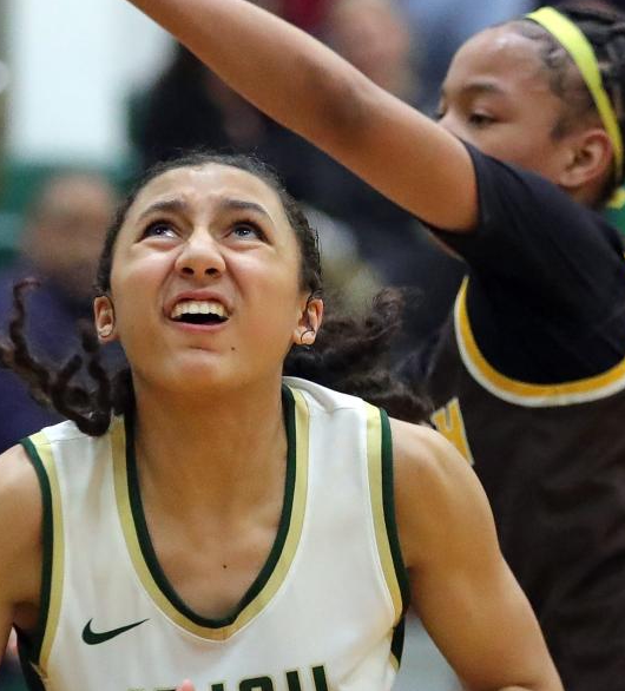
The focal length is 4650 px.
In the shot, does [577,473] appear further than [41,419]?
No

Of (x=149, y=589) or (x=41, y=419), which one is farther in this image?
(x=41, y=419)

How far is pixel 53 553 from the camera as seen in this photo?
592cm

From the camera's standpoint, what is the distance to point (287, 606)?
5921 mm

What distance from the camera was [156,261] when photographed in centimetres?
592

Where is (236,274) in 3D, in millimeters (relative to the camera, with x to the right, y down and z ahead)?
(-97, -91, 5921)

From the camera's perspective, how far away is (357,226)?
1580 centimetres

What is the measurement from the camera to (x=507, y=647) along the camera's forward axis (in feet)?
20.0

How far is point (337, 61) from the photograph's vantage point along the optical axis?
6.29m

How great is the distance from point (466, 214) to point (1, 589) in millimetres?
965

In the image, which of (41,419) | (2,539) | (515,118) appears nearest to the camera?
(2,539)

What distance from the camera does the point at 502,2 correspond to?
59.9 feet

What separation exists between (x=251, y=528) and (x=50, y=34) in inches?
497

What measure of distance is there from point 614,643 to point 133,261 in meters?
1.15

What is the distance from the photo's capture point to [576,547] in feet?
22.2

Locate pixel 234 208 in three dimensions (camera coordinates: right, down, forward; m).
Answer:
(-0.10, -0.18, 6.05)

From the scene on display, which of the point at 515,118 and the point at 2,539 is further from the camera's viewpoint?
the point at 515,118

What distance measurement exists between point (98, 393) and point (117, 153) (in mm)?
12096

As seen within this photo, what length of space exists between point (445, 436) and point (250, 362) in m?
1.07

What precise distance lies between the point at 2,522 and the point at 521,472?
114cm

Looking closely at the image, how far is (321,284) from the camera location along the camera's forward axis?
6.43 meters

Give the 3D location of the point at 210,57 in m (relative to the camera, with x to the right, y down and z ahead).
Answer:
(-0.14, -0.38, 6.20)

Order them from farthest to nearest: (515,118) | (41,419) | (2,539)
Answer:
(41,419) > (515,118) > (2,539)
